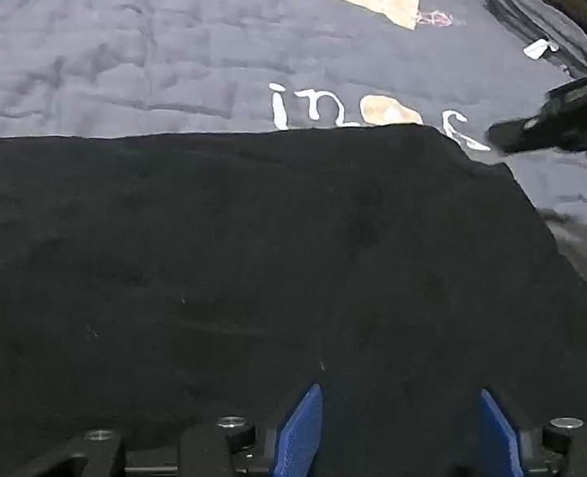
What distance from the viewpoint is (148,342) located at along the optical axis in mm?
202

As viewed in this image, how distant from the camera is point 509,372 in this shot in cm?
23.0

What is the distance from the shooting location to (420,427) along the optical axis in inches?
7.92

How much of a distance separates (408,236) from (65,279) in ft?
0.503

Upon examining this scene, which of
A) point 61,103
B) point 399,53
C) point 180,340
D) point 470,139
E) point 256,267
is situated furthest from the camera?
point 399,53

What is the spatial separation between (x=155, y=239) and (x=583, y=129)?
9.18 inches

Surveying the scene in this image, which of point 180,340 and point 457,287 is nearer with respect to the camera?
point 180,340

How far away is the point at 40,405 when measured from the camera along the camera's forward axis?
0.175 meters

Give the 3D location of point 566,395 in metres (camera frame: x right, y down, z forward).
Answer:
(0.109, 0.064, 0.221)

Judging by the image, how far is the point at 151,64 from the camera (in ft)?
1.373

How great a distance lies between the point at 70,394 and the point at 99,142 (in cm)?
13.8

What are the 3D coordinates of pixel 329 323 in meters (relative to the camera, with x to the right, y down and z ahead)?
(0.013, 0.032, 0.228)

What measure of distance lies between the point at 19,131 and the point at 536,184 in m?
0.375

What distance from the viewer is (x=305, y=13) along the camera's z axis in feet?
2.073

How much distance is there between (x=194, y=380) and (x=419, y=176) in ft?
0.572

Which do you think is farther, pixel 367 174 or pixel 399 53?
pixel 399 53

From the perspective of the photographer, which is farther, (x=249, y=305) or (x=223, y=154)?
(x=223, y=154)

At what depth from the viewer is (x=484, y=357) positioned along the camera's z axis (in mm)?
234

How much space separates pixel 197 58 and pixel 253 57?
2.03 inches

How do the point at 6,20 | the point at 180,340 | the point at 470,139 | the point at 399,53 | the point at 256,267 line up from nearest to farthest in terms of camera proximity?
the point at 180,340
the point at 256,267
the point at 6,20
the point at 470,139
the point at 399,53

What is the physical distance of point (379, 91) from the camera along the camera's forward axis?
1.650 feet

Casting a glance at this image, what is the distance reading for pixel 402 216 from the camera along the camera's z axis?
11.29 inches

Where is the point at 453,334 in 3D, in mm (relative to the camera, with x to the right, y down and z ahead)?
(65, 39, 241)
